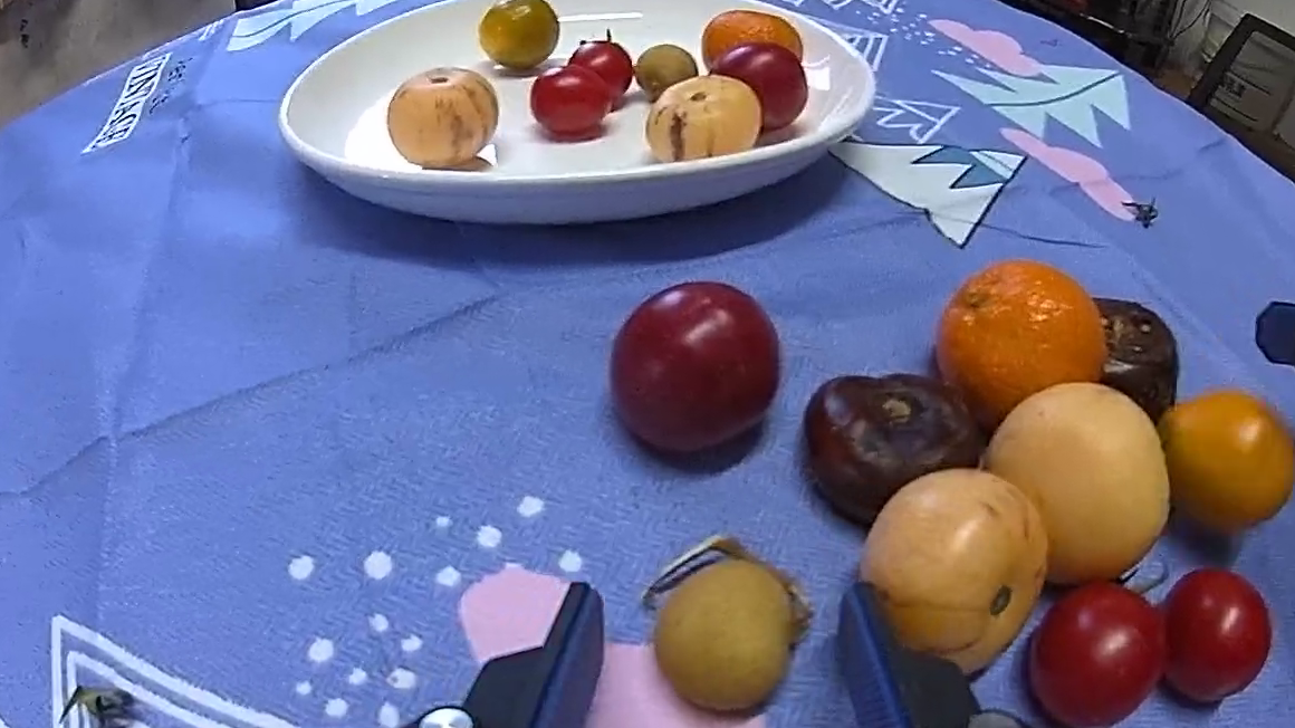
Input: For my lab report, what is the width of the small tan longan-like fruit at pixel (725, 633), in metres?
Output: 0.025 m.
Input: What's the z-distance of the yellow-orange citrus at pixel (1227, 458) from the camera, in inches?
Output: 5.4 in.
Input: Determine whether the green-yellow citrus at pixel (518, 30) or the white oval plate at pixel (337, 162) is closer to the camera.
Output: The white oval plate.
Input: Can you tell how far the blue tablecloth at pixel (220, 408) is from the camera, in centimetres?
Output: 15.5 cm.
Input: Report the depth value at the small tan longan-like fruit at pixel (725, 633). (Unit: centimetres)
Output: 11.6 cm.
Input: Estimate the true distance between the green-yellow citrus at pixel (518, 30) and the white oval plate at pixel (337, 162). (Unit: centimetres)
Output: 14.8 cm.
